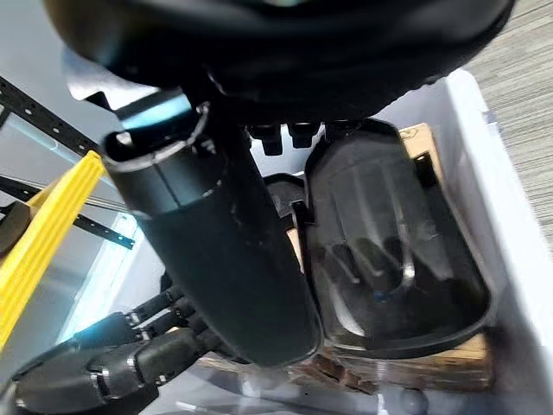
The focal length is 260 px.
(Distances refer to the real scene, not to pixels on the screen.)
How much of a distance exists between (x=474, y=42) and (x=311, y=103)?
31 millimetres

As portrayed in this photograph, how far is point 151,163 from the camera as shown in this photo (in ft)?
0.15

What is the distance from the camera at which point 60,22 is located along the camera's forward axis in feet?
0.14

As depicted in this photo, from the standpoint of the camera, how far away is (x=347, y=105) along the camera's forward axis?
6.2 centimetres

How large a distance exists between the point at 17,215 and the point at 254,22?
751 millimetres

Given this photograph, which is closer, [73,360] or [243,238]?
[243,238]

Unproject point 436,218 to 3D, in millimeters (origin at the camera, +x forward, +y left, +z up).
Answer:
(207, -128, -2)

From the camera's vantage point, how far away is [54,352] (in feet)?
0.63

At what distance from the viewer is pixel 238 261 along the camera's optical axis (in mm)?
60

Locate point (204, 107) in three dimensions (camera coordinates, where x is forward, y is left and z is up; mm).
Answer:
(52, 14, 21)

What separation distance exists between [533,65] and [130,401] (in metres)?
1.11

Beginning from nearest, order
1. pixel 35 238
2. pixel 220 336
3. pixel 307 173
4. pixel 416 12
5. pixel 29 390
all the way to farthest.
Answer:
pixel 416 12, pixel 220 336, pixel 29 390, pixel 307 173, pixel 35 238

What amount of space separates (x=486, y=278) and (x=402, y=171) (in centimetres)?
11.6

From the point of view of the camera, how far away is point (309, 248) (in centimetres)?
27.2

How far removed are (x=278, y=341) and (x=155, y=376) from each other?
0.13m

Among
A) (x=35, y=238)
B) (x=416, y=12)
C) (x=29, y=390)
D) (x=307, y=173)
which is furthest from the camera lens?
(x=35, y=238)

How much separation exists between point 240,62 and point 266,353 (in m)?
0.07

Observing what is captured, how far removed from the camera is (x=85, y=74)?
49mm

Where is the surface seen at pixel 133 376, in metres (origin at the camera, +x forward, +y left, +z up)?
(0.154, 0.083, -0.095)

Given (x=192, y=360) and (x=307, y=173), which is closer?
(x=192, y=360)

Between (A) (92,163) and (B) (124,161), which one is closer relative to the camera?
(B) (124,161)

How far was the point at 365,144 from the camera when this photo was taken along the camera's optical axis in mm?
296

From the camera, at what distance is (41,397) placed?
15.3 centimetres
